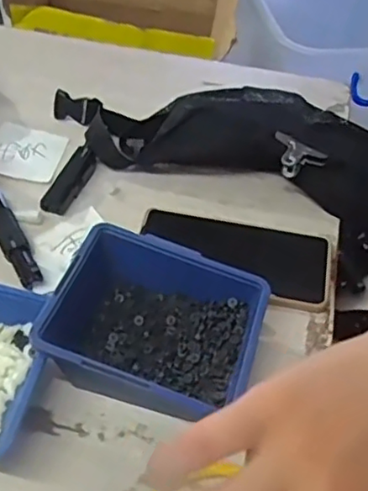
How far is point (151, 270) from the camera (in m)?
0.403
